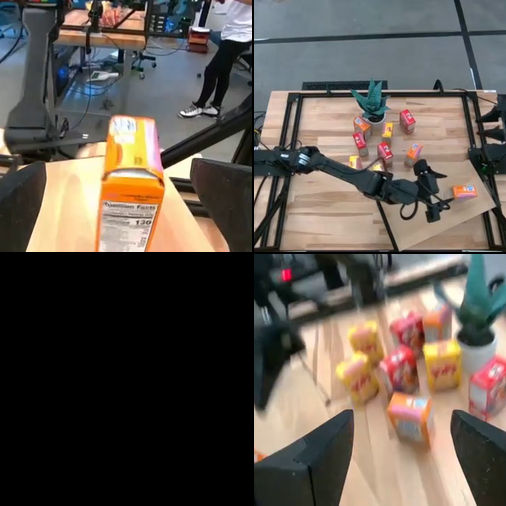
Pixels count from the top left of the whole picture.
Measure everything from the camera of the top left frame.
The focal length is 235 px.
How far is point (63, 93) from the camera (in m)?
2.21
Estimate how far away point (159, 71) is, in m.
3.14
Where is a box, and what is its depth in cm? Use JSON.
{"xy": [132, 187], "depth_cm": 13.2}
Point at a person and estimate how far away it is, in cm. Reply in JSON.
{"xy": [231, 41], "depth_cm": 176.7}
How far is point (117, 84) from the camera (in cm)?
247.5
